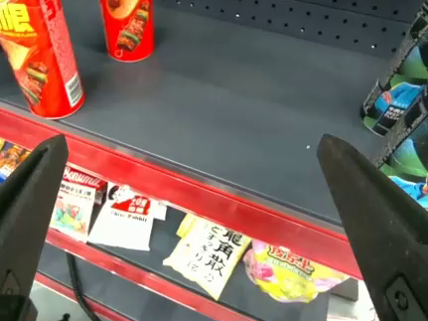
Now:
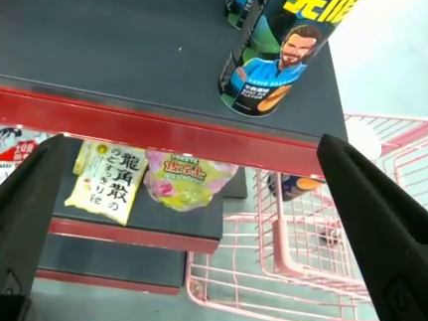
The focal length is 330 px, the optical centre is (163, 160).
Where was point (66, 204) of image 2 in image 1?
[163, 263]
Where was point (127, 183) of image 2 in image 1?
[226, 256]
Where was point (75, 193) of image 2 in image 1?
[174, 255]
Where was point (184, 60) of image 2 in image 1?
[309, 157]
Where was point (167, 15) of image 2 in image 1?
[297, 110]
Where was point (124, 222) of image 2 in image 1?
[216, 296]
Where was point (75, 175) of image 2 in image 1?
[178, 237]
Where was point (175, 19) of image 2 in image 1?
[305, 114]
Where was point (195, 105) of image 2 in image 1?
[315, 207]
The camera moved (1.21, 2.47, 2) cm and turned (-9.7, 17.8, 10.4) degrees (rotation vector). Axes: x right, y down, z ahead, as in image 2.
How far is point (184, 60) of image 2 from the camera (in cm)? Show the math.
In image 1: (309, 157)
Lens distortion: small
With the camera's turn undone = (309, 157) rotated by (9.7, -17.8, -10.4) degrees = (192, 87)
Parallax in y = 87 - 60 = 27 px
Pixels from centre = 87 - 160 = -73 px
Depth = (focal length · move down - pixels from centre · move ahead) / parallax = (330 · 2.47 - (-73) · 2) / 27 = (815.1 - (-146)) / 27 = 961.1 / 27 = 35.6 cm
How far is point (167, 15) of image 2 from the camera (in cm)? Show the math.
In image 1: (297, 110)
Lens distortion: small
With the camera's turn undone = (297, 110) rotated by (9.7, -17.8, -10.4) degrees = (176, 42)
Parallax in y = 42 - 15 = 27 px
Pixels from centre = 42 - 160 = -118 px
Depth = (focal length · move down - pixels from centre · move ahead) / parallax = (330 · 2.47 - (-118) · 2) / 27 = (815.1 - (-236)) / 27 = 1051.1 / 27 = 38.9 cm
